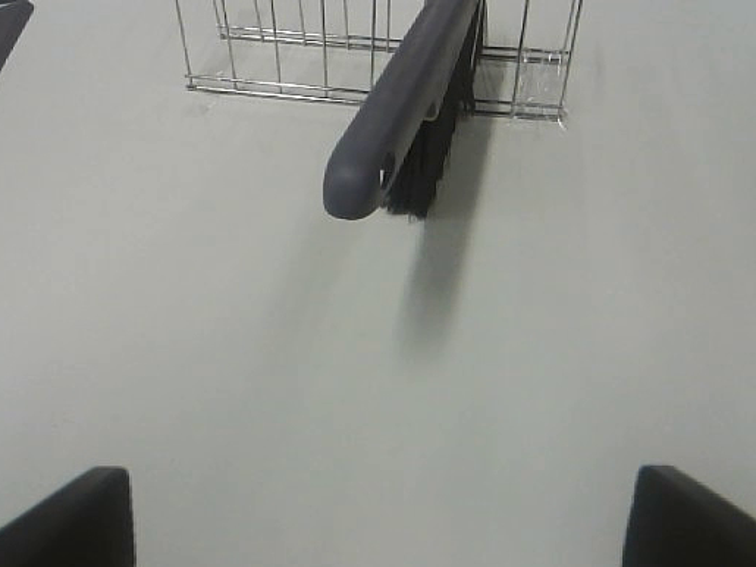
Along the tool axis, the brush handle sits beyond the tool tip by 23.8cm.
